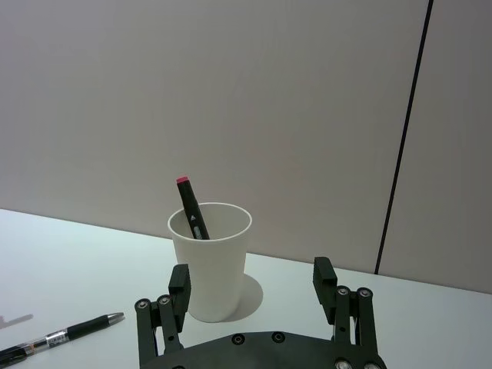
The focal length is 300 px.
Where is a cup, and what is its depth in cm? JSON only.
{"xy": [216, 259], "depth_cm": 28.9}
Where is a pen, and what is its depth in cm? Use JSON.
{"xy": [14, 354], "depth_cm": 28.8}
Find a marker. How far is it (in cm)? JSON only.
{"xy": [190, 204], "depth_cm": 33.4}
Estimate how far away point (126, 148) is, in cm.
46.1
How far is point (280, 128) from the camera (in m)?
0.381
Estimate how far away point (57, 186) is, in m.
0.531
